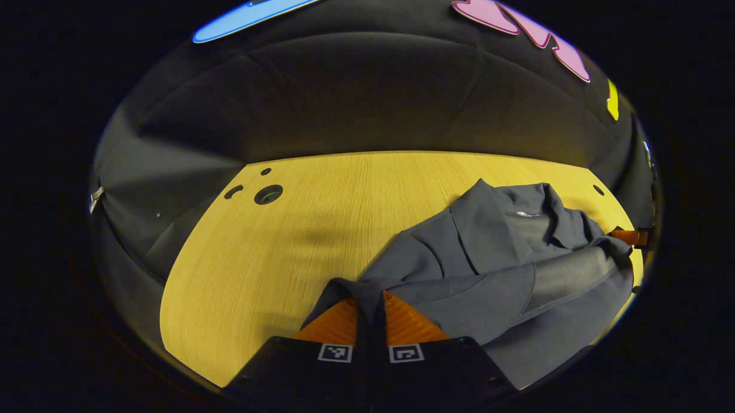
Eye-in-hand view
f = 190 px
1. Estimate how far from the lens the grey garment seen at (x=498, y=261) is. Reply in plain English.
I'd estimate 16.6 cm.
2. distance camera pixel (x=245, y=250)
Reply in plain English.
About 21.0 cm from the camera.
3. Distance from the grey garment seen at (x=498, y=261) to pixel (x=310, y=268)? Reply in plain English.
I'd say 20.7 cm.
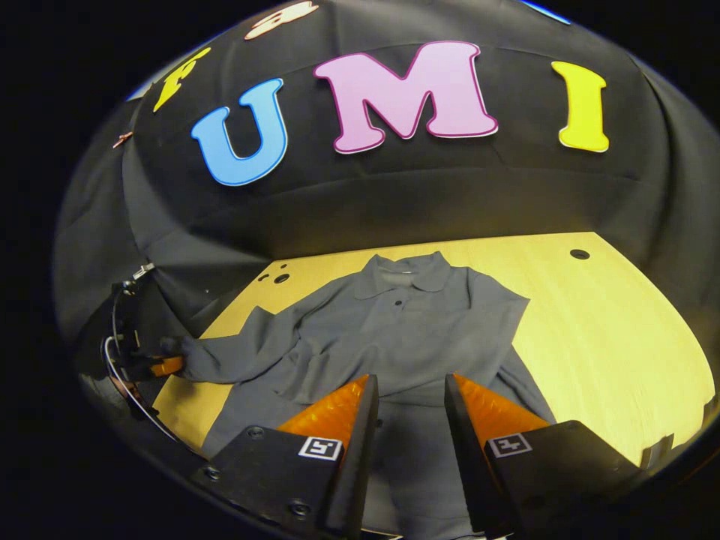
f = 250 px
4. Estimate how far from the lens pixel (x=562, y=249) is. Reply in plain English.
I'd estimate 44.1 cm.
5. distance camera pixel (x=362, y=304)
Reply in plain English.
About 49.6 cm from the camera.
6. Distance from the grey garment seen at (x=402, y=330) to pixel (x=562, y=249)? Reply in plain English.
I'd say 46.6 cm.
